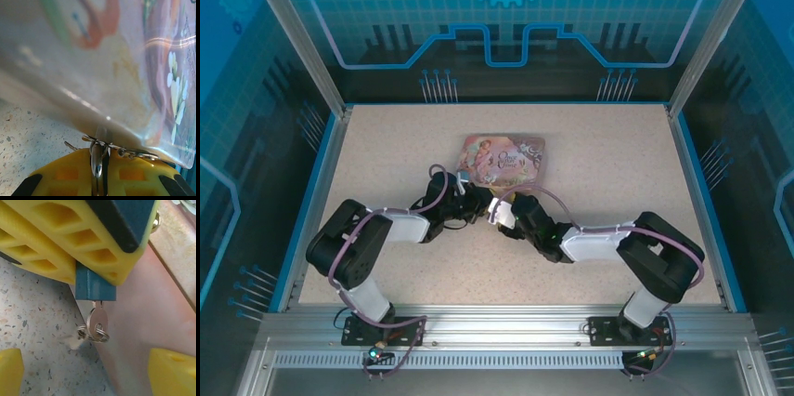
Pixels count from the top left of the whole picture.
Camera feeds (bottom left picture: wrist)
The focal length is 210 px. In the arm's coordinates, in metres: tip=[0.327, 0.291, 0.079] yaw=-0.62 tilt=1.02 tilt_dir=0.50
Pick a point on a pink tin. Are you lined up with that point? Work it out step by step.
Pink tin: at (189, 261)
Spot straight below the gripper: (27, 363)
Gap right in the picture ≈ 0.018 m
Gap up in the picture ≈ 0.034 m
Picture right, in the arm's axes = (cos(yaw), sin(yaw)) = (cos(-0.62), sin(-0.62)) = (0.814, -0.581)
Picture up, in the arm's axes = (-sin(yaw), cos(yaw)) = (0.581, 0.814)
Move = gap right × picture right + gap up × picture up = 0.018 × (0.814, -0.581) + 0.034 × (0.581, 0.814) = (0.034, 0.017) m
New position = tip + move = (0.327, 0.291) + (0.034, 0.017) = (0.361, 0.308) m
Length of the move = √(0.034² + 0.017²) = 0.038 m
Lined up (within 0.02 m)? 0.038 ≥ 0.02, so no
